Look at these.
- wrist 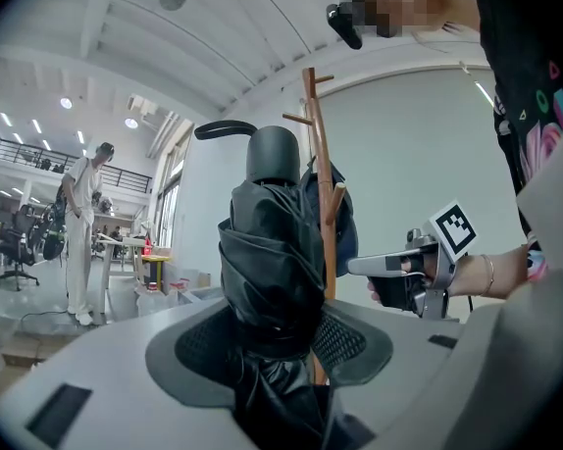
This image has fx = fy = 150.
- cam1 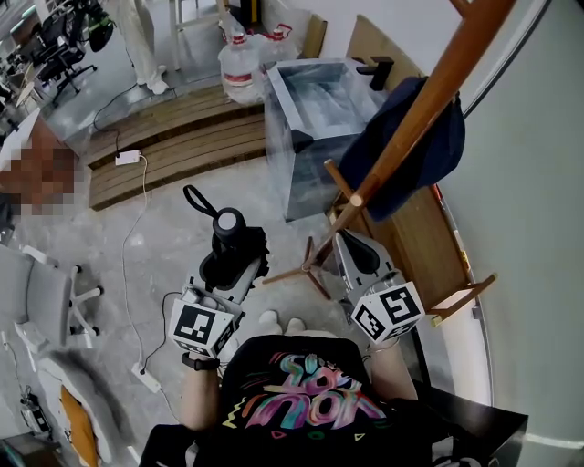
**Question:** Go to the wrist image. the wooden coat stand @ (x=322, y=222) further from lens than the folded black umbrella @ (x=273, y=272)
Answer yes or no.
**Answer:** Yes.

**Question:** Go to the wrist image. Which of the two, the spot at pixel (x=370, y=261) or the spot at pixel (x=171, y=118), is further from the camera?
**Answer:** The spot at pixel (x=171, y=118).

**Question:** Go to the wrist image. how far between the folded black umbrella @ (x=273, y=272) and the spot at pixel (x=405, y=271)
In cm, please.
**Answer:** Roughly 19.1 cm.

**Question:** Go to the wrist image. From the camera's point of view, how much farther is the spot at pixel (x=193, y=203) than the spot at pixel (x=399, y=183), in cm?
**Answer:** Roughly 109.1 cm.

